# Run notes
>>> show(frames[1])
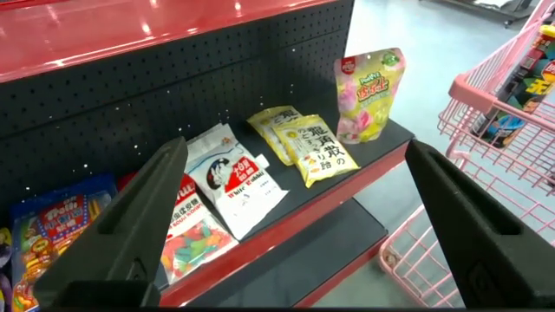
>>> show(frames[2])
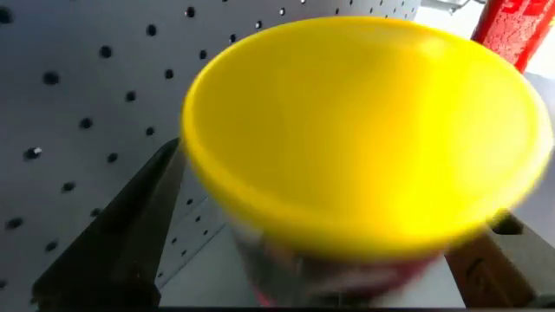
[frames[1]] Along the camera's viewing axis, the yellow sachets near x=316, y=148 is 60.9 cm out.
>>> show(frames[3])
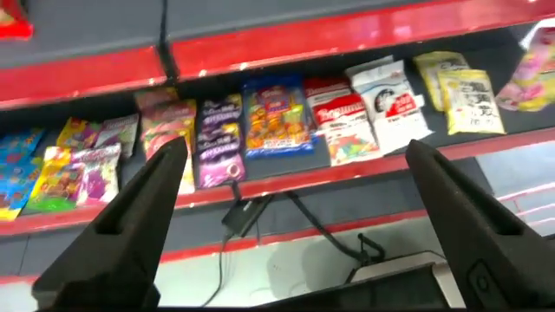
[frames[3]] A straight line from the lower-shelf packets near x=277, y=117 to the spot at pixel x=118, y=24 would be 40.2 cm long.
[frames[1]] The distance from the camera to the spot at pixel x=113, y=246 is 7.4 cm.
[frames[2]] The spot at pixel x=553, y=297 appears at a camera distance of 6.3 cm.
